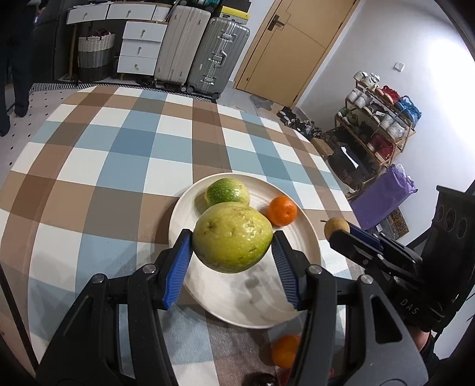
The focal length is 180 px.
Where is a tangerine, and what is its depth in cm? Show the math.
Pixel: (282, 210)
Edges: (271, 200), (291, 223)
Span in pixels = √((291 − 271)² + (223 − 200)²) = 30 px
Real span ≈ 4.2 cm
Depth = focal length × real span ÷ span in pixels = 180 × 4.2 ÷ 30 = 25.2 cm
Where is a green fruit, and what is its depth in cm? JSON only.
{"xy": [227, 191], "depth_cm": 19.5}
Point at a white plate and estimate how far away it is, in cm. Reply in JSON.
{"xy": [249, 300], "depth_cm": 16.8}
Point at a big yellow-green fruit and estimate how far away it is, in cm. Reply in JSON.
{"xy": [233, 237], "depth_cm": 9.8}
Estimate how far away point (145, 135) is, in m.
0.270
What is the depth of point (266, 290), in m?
0.183
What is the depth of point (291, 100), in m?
2.222
